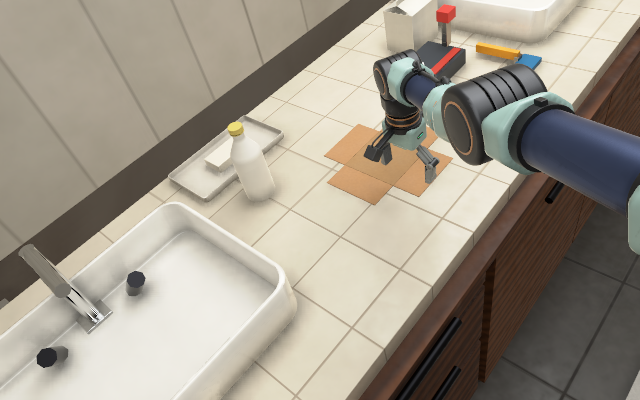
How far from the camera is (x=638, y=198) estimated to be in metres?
0.33

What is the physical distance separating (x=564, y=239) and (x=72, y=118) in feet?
5.10

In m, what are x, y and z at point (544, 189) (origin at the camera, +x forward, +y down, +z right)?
(1.097, -0.024, 0.503)

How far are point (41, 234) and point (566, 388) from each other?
1929mm

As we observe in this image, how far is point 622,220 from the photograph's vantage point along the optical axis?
1.96 metres

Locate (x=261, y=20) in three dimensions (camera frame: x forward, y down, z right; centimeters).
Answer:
(140.2, -51.5, -16.8)

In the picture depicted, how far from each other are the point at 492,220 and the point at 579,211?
871 millimetres

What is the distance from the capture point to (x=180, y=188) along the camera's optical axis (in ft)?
4.04

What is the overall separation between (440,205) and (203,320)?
0.53 metres

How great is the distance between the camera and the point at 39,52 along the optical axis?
100.5 centimetres

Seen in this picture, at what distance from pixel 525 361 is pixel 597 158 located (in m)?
1.48

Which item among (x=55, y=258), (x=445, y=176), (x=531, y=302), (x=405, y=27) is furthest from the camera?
(x=55, y=258)

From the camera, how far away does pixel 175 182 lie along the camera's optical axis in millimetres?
1229

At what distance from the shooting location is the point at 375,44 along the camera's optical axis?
4.988ft

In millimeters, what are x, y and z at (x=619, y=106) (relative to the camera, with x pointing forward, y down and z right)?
(1525, -291, 934)

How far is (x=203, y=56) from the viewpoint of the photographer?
1.30m

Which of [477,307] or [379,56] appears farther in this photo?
[379,56]

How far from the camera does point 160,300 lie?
0.99 metres

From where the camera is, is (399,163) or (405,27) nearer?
(399,163)

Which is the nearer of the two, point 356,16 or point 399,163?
point 399,163

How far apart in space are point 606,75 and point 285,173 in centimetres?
87.7

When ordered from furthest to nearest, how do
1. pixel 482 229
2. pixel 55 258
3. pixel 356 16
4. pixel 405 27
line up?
1. pixel 356 16
2. pixel 55 258
3. pixel 405 27
4. pixel 482 229

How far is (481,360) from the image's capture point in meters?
1.48
